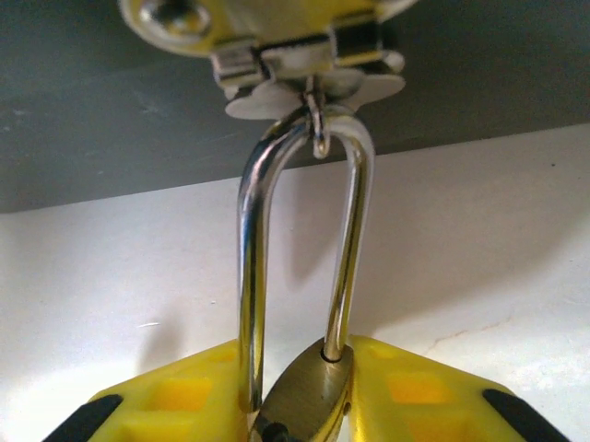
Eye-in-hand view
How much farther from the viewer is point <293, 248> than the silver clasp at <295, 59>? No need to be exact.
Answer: 62 mm
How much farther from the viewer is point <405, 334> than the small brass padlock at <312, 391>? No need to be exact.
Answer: 22 mm
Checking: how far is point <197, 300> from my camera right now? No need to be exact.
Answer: 108 mm
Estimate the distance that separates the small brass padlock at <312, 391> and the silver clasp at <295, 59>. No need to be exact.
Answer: 65 mm
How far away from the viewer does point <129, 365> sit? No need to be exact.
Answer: 111 mm
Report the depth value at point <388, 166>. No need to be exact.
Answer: 100 mm
